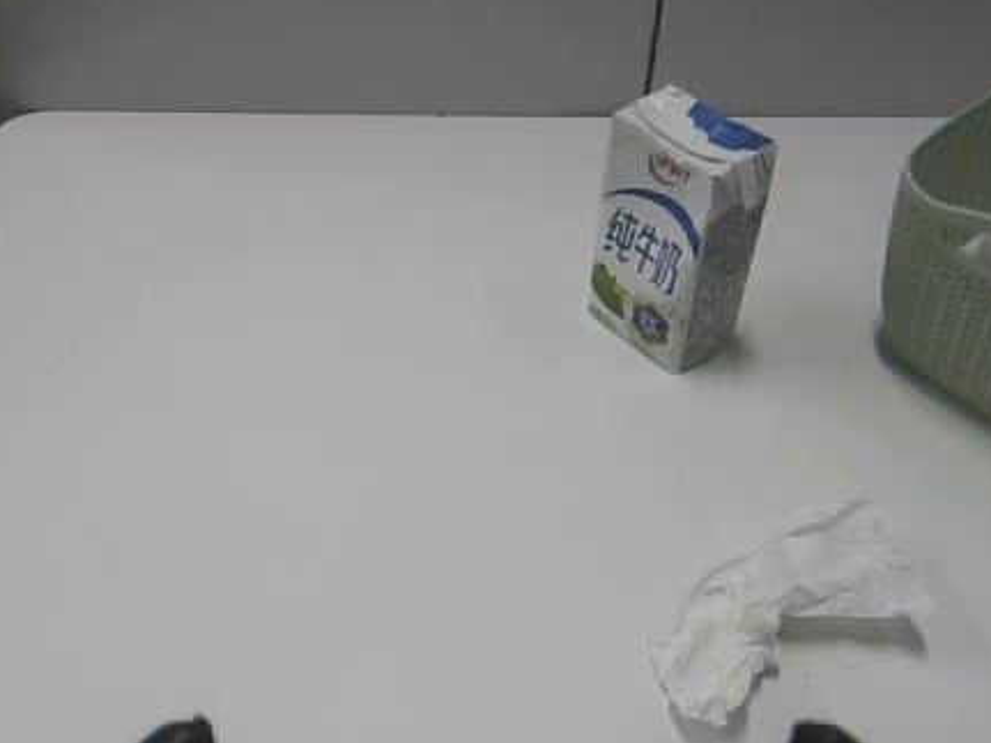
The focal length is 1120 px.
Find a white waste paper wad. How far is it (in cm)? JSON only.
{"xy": [833, 564], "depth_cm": 43.1}
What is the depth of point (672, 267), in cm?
49.6
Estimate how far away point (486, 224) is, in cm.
61.7
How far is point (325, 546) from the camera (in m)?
0.463
